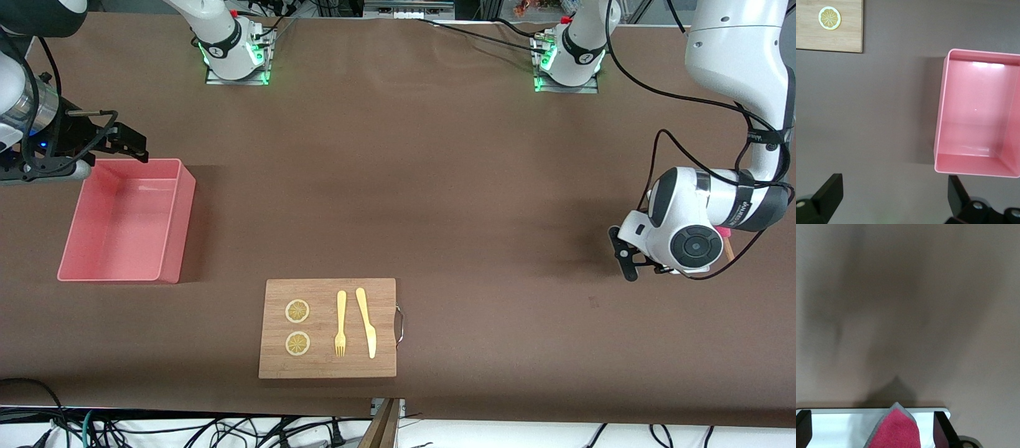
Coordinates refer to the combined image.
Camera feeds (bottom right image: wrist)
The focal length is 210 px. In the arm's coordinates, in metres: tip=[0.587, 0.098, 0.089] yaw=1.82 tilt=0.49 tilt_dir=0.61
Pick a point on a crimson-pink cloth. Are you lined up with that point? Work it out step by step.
Crimson-pink cloth: at (897, 443)
Spot straight below the gripper: (862, 348)
Gap right in the picture: about 0.027 m
Gap up in the picture: about -0.088 m
Picture right, in the arm's axes = (cos(yaw), sin(yaw)) = (cos(1.82), sin(1.82)) = (-0.247, 0.969)
Picture up, in the arm's axes = (-sin(yaw), cos(yaw)) = (-0.969, -0.247)
Move = gap right * picture right + gap up * picture up = 0.027 * (-0.247, 0.969) + (-0.088) * (-0.969, -0.247) = (0.079, 0.048) m
Goal = tip + move = (0.587, 0.098) + (0.079, 0.048) = (0.666, 0.146) m
Distance to move = sqrt(0.079^2 + 0.048^2) = 0.092 m
Lined up (within 0.02 m)? 0.092 >= 0.02, so no
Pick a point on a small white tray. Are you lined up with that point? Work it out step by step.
Small white tray: at (832, 435)
Spot straight below the gripper: (862, 348)
Gap right in the picture: about -0.057 m
Gap up in the picture: about -0.144 m
Picture right, in the arm's axes = (cos(yaw), sin(yaw)) = (cos(1.82), sin(1.82)) = (-0.247, 0.969)
Picture up, in the arm's axes = (-sin(yaw), cos(yaw)) = (-0.969, -0.247)
Move = gap right * picture right + gap up * picture up = -0.057 * (-0.247, 0.969) + (-0.144) * (-0.969, -0.247) = (0.154, -0.020) m
Goal = tip + move = (0.587, 0.098) + (0.154, -0.020) = (0.741, 0.078) m
Distance to move = sqrt(0.154^2 + (-0.020)^2) = 0.155 m
Lined up (within 0.02 m)? 0.155 >= 0.02, so no
